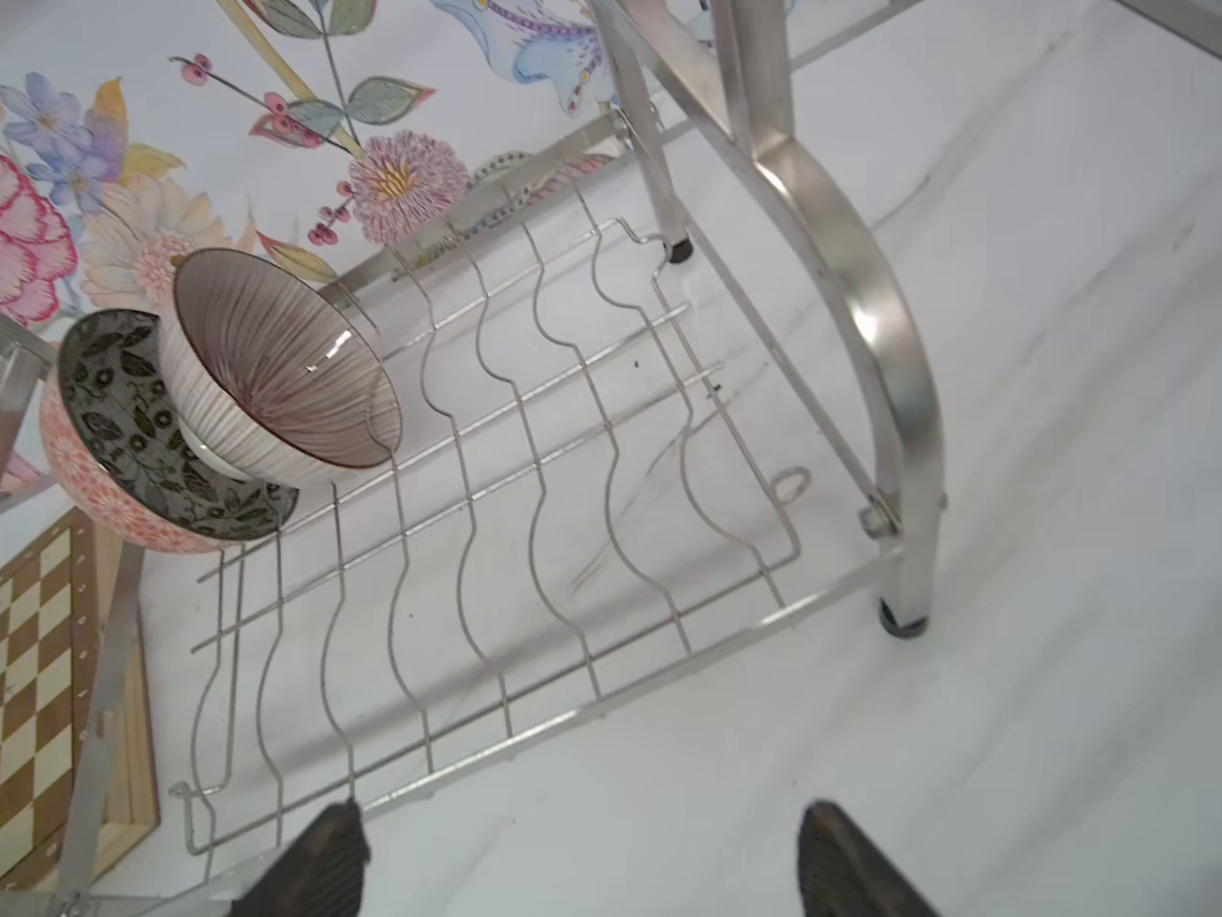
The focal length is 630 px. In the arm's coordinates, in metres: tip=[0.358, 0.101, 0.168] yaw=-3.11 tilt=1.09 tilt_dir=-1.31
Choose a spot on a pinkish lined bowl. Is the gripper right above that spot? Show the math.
Pinkish lined bowl: pixel (281, 375)
Where the gripper would land: (747, 880)
Error right in the image ≈ -0.191 m
Error up in the image ≈ 0.212 m
Image right, in the arm's axes = (cos(yaw), sin(yaw)) = (cos(-3.11), sin(-3.11)) = (-1.000, -0.032)
Image up, in the arm's axes = (-sin(yaw), cos(yaw)) = (0.032, -1.000)
Move = error right × image right + error up × image up = -0.191 × (-1.000, -0.032) + 0.212 × (0.032, -1.000) = (0.198, -0.206) m
Target = tip + move = (0.358, 0.101) + (0.198, -0.206) = (0.556, -0.105) m
Distance to move = √(0.198² + (-0.206)²) = 0.286 m
Lined up (within 0.02 m)? 0.286 ≥ 0.02, so no
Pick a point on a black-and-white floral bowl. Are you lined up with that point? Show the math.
Black-and-white floral bowl: pixel (136, 424)
Where the gripper would land: (747, 880)
Error right in the image ≈ -0.259 m
Error up in the image ≈ 0.188 m
Image right, in the arm's axes = (cos(yaw), sin(yaw)) = (cos(-3.11), sin(-3.11)) = (-1.000, -0.032)
Image up, in the arm's axes = (-sin(yaw), cos(yaw)) = (0.032, -1.000)
Move = error right × image right + error up × image up = -0.259 × (-1.000, -0.032) + 0.188 × (0.032, -1.000) = (0.265, -0.180) m
Target = tip + move = (0.358, 0.101) + (0.265, -0.180) = (0.623, -0.079) m
Distance to move = √(0.265² + (-0.180)²) = 0.320 m
Lined up (within 0.02 m)? 0.320 ≥ 0.02, so no
